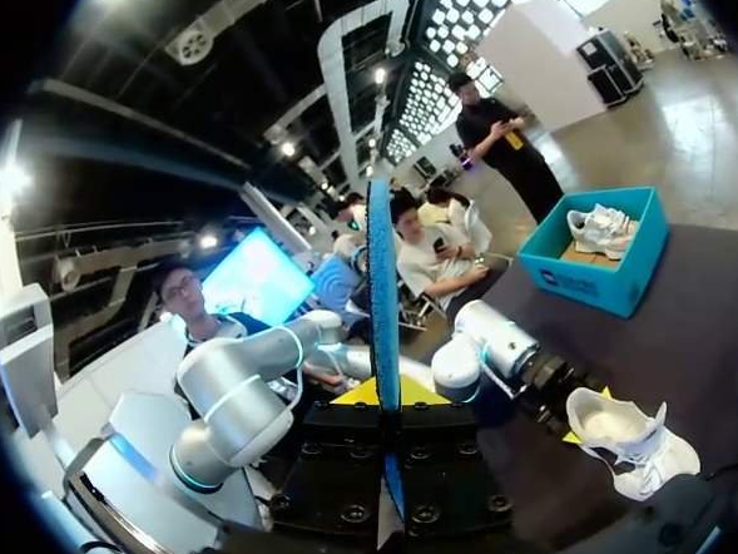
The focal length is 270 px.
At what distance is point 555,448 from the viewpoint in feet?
1.025

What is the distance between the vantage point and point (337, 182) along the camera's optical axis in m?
7.357

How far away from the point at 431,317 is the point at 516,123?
86.86 inches

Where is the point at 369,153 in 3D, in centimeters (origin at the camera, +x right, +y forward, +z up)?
(-5.3, 695.3, 351.5)

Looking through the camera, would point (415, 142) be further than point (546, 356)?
Yes

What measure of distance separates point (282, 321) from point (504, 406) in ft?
5.282

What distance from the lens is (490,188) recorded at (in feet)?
15.886

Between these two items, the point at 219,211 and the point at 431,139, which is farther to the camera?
the point at 431,139

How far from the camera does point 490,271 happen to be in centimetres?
148.6

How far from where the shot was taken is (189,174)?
3.995 metres

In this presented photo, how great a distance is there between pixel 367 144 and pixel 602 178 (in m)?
6.238

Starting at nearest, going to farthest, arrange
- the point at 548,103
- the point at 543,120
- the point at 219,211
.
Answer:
the point at 548,103 < the point at 543,120 < the point at 219,211

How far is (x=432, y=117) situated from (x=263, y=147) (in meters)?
4.407

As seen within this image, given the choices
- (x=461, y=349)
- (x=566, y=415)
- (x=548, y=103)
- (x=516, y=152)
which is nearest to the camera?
(x=566, y=415)

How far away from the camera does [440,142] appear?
642.4 centimetres

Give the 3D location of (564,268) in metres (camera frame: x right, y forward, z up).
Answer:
(0.449, 0.489, 0.020)

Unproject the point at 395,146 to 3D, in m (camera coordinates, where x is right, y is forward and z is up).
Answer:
(0.679, 6.755, 3.686)

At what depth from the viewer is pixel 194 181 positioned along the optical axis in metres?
4.214

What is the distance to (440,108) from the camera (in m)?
5.794

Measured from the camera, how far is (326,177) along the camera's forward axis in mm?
7319

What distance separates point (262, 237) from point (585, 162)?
12.875 ft

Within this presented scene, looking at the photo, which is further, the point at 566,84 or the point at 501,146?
the point at 566,84

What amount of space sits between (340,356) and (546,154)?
516.4 centimetres
